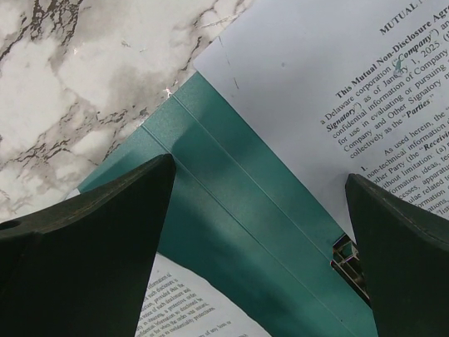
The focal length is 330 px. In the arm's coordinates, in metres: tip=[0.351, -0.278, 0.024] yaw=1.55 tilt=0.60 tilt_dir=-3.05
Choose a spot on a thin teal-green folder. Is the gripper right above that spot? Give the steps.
Thin teal-green folder: at (246, 228)
Going straight down, the gripper lands at: (255, 177)
Gap right in the picture ≈ -0.005 m
Gap up in the picture ≈ -0.028 m
Picture right, in the arm's axes = (cos(yaw), sin(yaw)) = (cos(1.55), sin(1.55)) = (0.021, 1.000)
Picture up, in the arm's axes = (-sin(yaw), cos(yaw)) = (-1.000, 0.021)
Move = gap right * picture right + gap up * picture up = -0.005 * (0.021, 1.000) + (-0.028) * (-1.000, 0.021) = (0.028, -0.006) m
New position = tip + move = (0.351, -0.278) + (0.028, -0.006) = (0.379, -0.284) m
Length of the move = sqrt(0.028^2 + (-0.006)^2) = 0.029 m
Lined up (within 0.02 m)? 0.029 >= 0.02, so no
